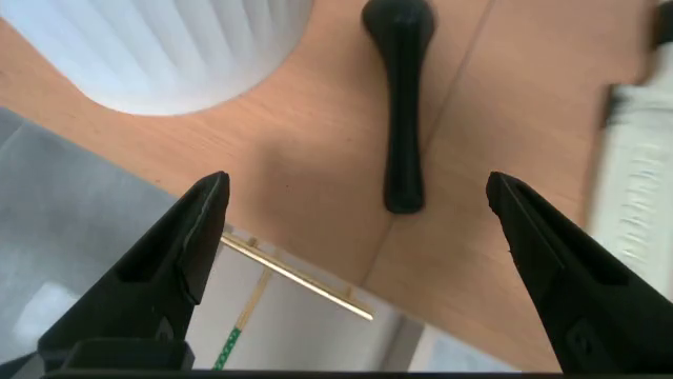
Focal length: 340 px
(1) How far into the scene is the surface at 506,151, counting from the camera?
a: 4.4 in
b: 7.6 in
Solution: b
(2) Determine the distance from the surface at 586,134 to the surface at 365,108.
a: 2.5 in
b: 5.0 in
c: 1.2 in
Solution: b
(3) At what distance from the camera does the surface at 534,99 appear?
a: 13.9 in
b: 8.1 in
c: 23.9 in
d: 41.2 in
Solution: b
